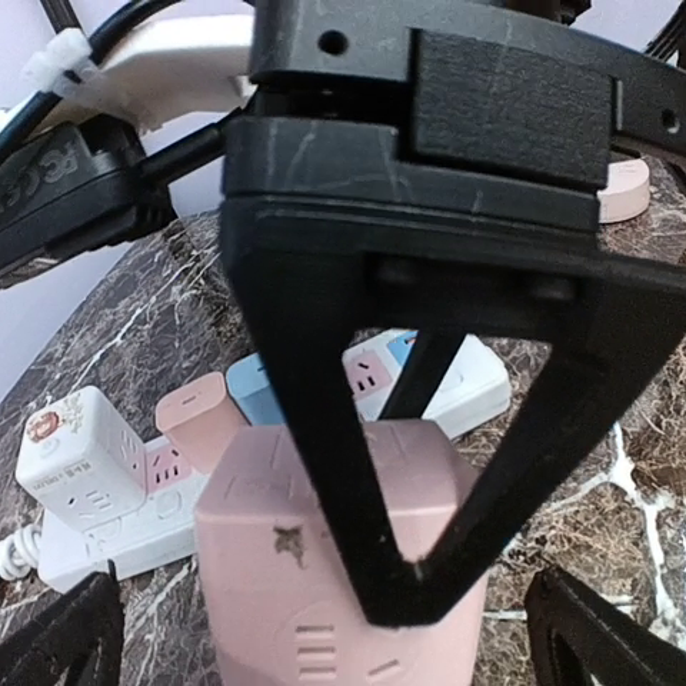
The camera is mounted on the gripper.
### Which side of the white cube adapter, right or left in the image, would need padding to protect it from a sideways knock against the pink plug @ (x=196, y=415)?
[a] left
[b] right
[b]

### If someone looks at this photo as it is, which side, right or left, should they search for the white cube adapter?
[a] right
[b] left
[b]

